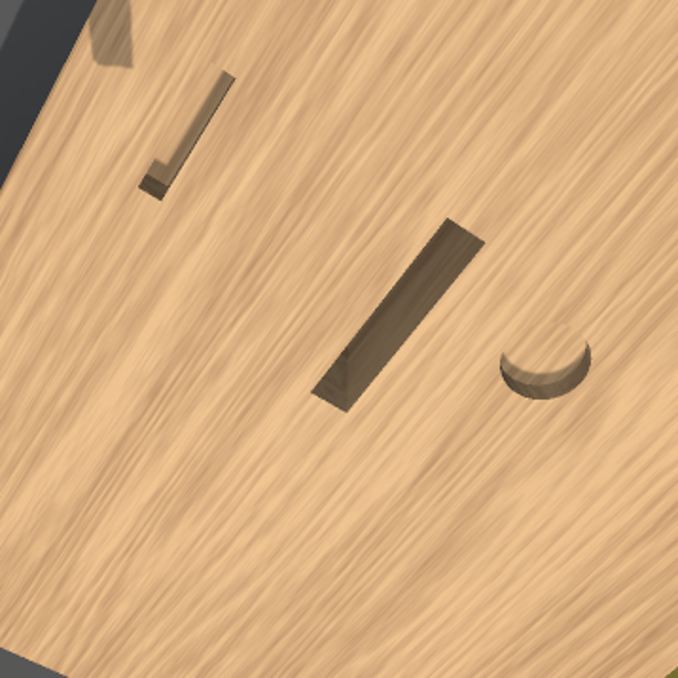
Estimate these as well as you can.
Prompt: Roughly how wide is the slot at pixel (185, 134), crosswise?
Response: 0.005 m

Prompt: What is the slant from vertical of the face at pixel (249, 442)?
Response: 90°

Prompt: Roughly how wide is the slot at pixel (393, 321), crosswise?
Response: 0.009 m

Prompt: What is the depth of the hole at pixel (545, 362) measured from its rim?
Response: 0.005 m

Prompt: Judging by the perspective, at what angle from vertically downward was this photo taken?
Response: 30°

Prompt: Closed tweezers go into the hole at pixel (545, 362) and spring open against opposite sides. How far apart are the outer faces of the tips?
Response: 0.017 m

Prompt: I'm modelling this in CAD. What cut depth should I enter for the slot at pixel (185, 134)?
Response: 0.007 m

